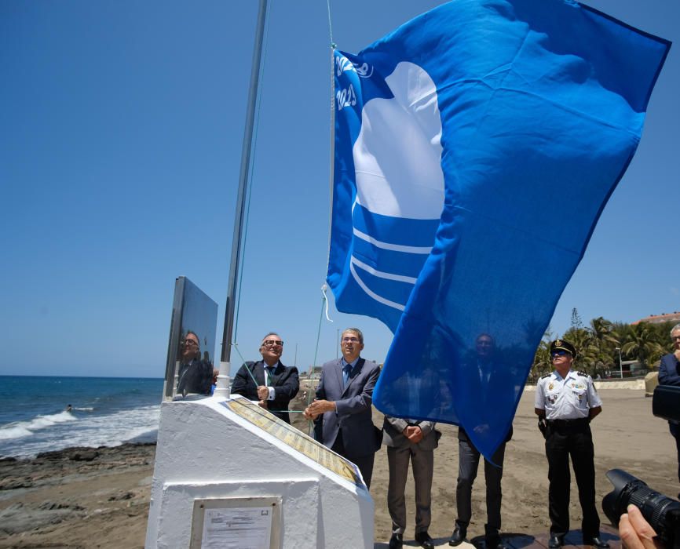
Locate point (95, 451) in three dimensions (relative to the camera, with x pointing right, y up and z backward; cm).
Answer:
(-831, -602, -1459)

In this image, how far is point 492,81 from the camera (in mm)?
2635

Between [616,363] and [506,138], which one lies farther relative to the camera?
[616,363]

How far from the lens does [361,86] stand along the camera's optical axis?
3.63 metres

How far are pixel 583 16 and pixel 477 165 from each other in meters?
1.26

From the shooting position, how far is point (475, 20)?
280 centimetres

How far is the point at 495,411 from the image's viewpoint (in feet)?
7.47

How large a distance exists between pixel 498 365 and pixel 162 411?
169 cm

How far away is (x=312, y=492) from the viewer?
6.01 ft

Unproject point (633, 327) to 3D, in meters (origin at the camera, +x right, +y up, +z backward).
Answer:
(37.59, -6.79, -55.00)

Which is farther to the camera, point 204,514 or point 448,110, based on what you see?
point 448,110

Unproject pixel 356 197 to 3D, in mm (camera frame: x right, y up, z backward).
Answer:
(137, 657, -3646)

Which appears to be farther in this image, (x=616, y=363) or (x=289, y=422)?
(x=616, y=363)

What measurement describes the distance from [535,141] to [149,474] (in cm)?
1158

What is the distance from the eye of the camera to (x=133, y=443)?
16.6 meters

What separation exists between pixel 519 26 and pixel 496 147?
0.91m

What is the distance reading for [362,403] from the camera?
10.8ft

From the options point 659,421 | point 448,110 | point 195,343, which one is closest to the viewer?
point 195,343

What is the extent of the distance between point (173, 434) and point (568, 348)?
3.87 metres

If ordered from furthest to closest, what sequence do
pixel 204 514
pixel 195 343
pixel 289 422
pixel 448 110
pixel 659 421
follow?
1. pixel 659 421
2. pixel 289 422
3. pixel 448 110
4. pixel 195 343
5. pixel 204 514

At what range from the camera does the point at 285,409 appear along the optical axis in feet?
13.7

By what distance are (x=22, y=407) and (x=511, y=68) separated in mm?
48426

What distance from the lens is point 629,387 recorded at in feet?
102
